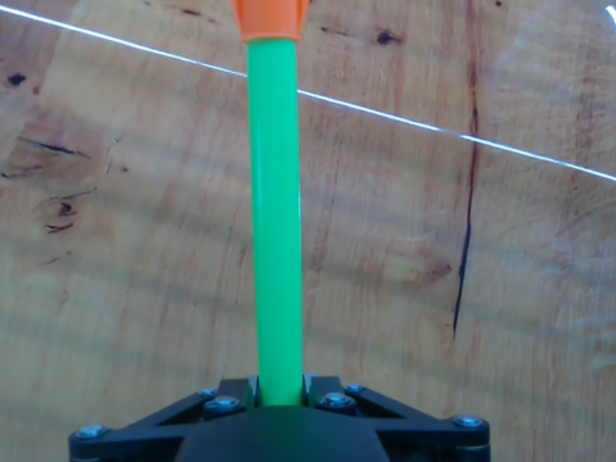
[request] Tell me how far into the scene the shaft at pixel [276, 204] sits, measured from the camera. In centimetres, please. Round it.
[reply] 14 centimetres
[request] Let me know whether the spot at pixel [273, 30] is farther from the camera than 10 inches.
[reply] No
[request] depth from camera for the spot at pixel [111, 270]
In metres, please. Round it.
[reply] 0.32 metres
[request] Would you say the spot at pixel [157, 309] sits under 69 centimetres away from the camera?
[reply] Yes
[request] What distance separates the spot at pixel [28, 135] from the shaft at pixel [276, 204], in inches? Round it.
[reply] 10 inches
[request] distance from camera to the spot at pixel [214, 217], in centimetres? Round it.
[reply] 33 centimetres
